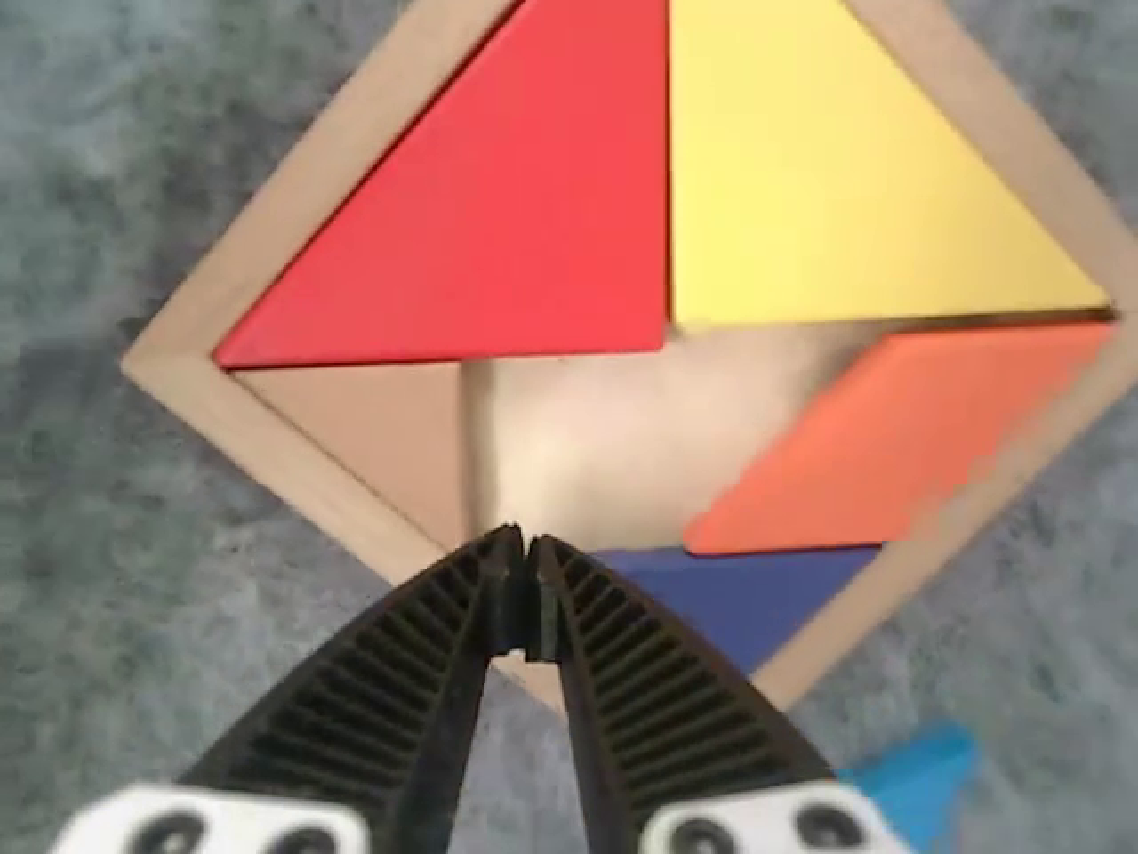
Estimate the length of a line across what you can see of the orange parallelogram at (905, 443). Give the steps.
Physical span ≈ 2.8 cm
Edges: (843, 374), (950, 493)
Apparent span = √((950 - 843)² + (493 - 374)²) = 160 px
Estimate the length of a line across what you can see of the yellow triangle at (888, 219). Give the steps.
Physical span ≈ 4.1 cm
Edges: (887, 50), (889, 317)
Apparent span = √((889 - 887)² + (317 - 50)²) = 267 px
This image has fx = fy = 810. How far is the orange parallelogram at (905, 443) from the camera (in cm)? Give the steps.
Depth = focal length · physical span / apparent span = 810 · 2.8 / 160 = 14.2 cm
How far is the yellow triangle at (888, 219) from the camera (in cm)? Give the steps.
Depth = focal length · physical span / apparent span = 810 · 4.1 / 267 = 12.4 cm
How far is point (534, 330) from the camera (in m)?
0.129
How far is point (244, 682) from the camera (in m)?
0.149
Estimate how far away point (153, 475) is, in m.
0.141
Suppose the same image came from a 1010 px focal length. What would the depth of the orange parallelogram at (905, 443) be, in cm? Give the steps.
Depth = focal length · physical span / apparent span = 1010 · 2.8 / 160 = 17.7 cm
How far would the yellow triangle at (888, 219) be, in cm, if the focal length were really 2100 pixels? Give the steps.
Depth = focal length · physical span / apparent span = 2100 · 4.1 / 267 = 32.2 cm
